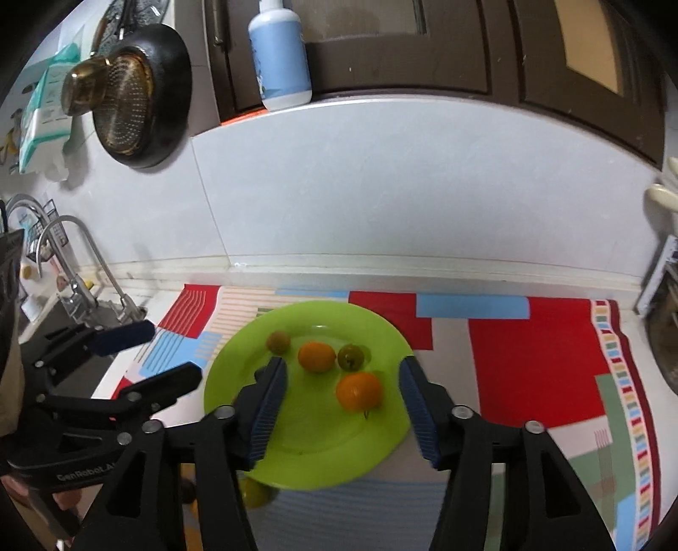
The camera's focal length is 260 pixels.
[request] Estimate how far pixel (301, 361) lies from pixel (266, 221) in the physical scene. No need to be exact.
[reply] About 18 centimeters
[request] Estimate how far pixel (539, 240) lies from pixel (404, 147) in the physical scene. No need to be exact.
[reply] About 20 centimeters
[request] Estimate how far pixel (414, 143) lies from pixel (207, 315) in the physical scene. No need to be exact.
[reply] About 35 centimeters
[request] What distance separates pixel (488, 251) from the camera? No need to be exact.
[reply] About 28 centimeters
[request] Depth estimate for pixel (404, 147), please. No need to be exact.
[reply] About 23 centimeters
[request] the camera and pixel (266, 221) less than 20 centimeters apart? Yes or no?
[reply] No
